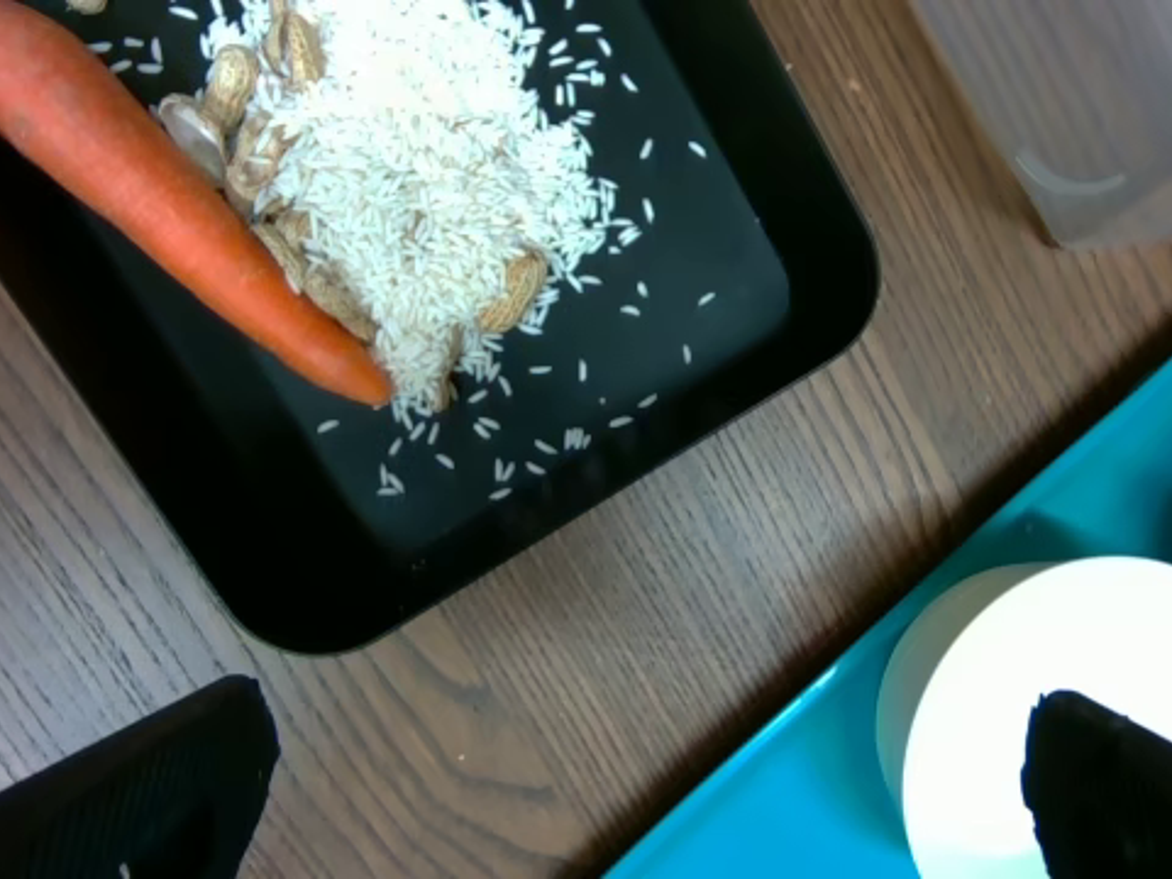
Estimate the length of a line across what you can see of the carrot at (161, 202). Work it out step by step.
Actual size ≈ 2.4 cm
Edges: (129, 239), (194, 166)
Size in the image = √((194 − 129)² + (239 − 166)²) = 98 px
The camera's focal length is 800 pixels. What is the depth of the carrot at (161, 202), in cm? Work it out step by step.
Depth = focal length × actual size ÷ size in the image = 800 × 2.4 ÷ 98 = 19.6 cm
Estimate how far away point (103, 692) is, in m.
0.22
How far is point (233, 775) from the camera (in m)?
0.09
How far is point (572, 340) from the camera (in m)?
0.23
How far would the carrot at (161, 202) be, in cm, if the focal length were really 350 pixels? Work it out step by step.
Depth = focal length × actual size ÷ size in the image = 350 × 2.4 ÷ 98 = 8.6 cm
